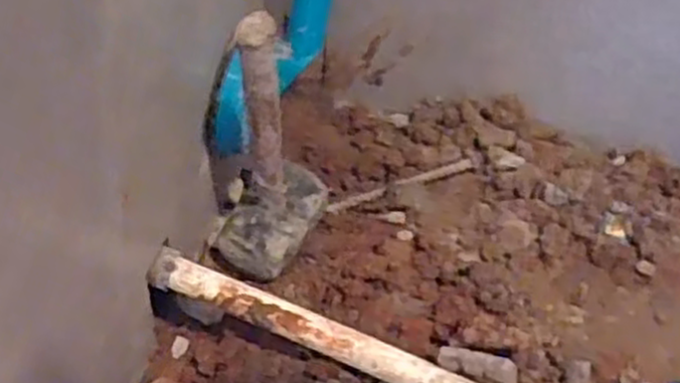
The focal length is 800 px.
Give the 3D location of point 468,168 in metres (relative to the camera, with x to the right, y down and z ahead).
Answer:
(0.126, -0.023, 0.801)

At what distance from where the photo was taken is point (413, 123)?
860 mm

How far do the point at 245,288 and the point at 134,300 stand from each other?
0.09 meters

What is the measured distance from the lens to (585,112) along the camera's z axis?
821 mm

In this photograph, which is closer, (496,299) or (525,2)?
(496,299)

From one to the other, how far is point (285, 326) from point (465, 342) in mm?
135

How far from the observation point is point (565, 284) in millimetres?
732

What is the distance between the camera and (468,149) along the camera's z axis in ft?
2.65

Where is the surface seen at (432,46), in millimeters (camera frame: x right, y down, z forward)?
(94, -149, 821)

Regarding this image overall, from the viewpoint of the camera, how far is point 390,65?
85.4cm

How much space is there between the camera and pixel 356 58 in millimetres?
855

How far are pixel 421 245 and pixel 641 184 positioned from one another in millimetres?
244

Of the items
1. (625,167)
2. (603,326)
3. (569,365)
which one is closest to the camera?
(569,365)

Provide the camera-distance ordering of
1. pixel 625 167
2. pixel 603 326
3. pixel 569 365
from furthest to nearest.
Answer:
1. pixel 625 167
2. pixel 603 326
3. pixel 569 365

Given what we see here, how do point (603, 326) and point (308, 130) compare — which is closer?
point (603, 326)

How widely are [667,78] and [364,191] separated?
0.30m

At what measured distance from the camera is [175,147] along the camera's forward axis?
62.3 centimetres

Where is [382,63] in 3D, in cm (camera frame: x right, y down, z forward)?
(4.4, -13.7, 85.3)

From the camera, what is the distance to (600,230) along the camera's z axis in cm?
76.1

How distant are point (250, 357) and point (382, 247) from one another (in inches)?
5.83

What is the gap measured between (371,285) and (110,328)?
22.0 centimetres

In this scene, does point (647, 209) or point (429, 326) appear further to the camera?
point (647, 209)

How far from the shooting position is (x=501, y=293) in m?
0.67
